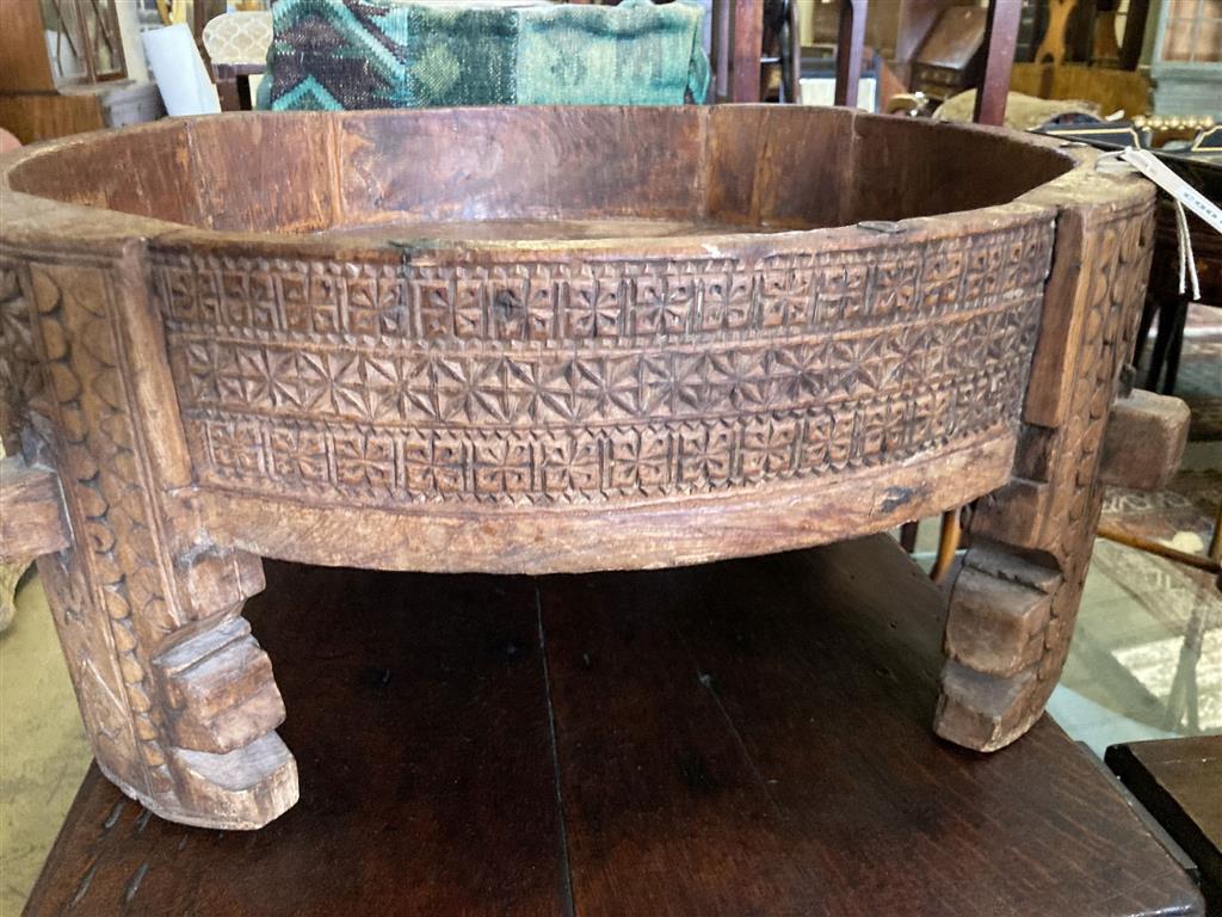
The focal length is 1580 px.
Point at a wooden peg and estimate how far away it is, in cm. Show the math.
Position in the image: (1143, 441)
Edges: (1125, 486), (1164, 395)
Size in the image = √((1164 - 1125)² + (486 - 395)²) = 99 px
Real size ≈ 5.6 cm
Distance = focal length × real size / size in the image = 1580 × 5.6 / 99 = 89.4 cm
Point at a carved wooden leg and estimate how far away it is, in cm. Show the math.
Position in the image: (1045, 491)
Edges: (979, 748), (1118, 211)
Size in the image = √((1118 - 979)² + (748 - 211)²) = 555 px
Real size ≈ 30.7 cm
Distance = focal length × real size / size in the image = 1580 × 30.7 / 555 = 87.4 cm
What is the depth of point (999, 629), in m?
0.89
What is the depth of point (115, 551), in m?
0.80
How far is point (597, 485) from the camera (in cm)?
78.1
